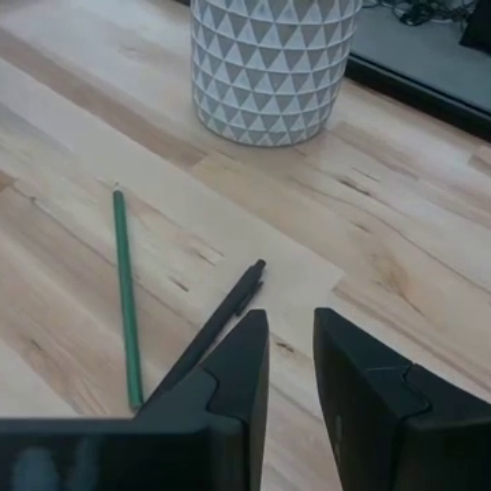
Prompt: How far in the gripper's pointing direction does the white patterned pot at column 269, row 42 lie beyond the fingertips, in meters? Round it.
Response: Estimated 0.24 m.

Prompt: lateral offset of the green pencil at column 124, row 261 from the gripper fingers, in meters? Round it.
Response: Around 0.09 m to the left.

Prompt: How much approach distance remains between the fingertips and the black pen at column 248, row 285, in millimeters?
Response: 161 mm forward.

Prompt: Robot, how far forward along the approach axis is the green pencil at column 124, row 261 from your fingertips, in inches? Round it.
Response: Around 7 in to go.

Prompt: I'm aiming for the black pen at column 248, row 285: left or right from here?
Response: Should be left.

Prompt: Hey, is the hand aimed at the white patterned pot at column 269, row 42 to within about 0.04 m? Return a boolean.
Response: False

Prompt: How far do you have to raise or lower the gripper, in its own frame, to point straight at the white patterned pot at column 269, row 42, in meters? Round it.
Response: The gripper should go 0.08 m up.

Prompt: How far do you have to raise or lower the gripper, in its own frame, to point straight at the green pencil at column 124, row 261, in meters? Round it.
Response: Move 0.06 m down.

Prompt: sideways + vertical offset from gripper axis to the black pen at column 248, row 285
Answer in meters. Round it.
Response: Go 0.01 m to the left and 0.07 m down.

